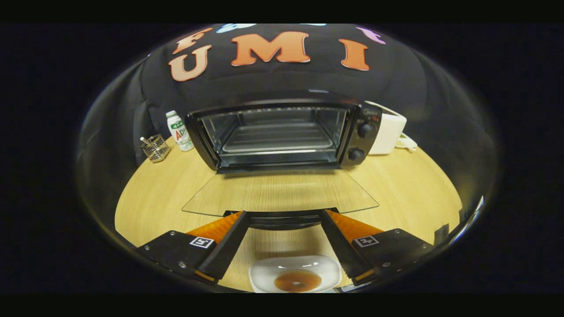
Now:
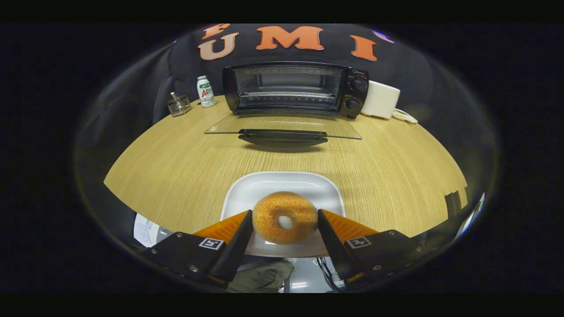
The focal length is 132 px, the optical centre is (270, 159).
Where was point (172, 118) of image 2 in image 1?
[153, 164]
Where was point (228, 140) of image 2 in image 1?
hidden
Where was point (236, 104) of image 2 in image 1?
[217, 163]
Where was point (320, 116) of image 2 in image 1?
[317, 171]
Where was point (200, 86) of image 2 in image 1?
[171, 126]
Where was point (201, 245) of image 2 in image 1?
on the gripper
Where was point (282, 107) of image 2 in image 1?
[271, 166]
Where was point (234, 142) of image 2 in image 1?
hidden
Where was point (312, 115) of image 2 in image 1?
[308, 170]
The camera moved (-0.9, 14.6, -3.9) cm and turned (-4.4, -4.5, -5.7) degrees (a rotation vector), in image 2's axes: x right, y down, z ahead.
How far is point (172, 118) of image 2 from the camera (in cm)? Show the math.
Same point in image 1: (153, 164)
Lens distortion: too large to triangulate
Depth by eye ≈ 45.1 cm
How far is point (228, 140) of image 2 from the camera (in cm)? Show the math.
Same point in image 1: hidden, so can't triangulate
Depth by eye ≈ 26.7 cm
